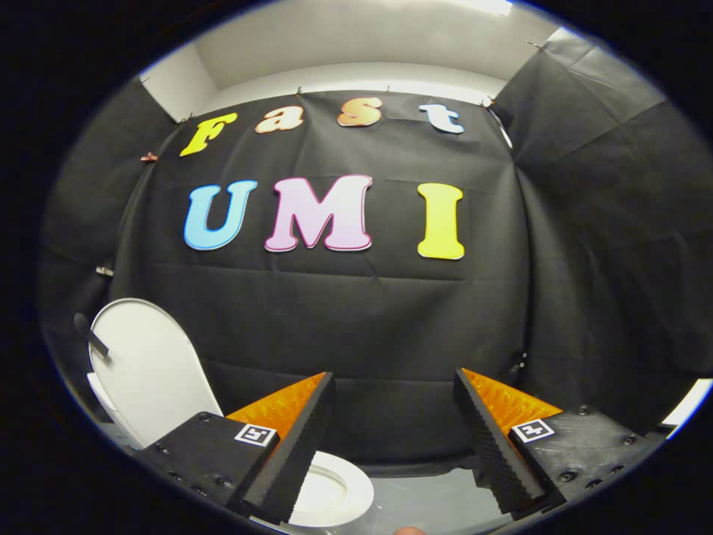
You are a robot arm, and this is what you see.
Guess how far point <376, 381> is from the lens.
Looks like 27 in.
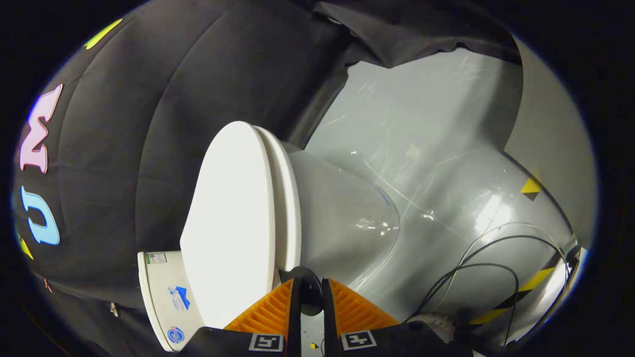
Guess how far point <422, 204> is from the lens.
Looks like 12 in.
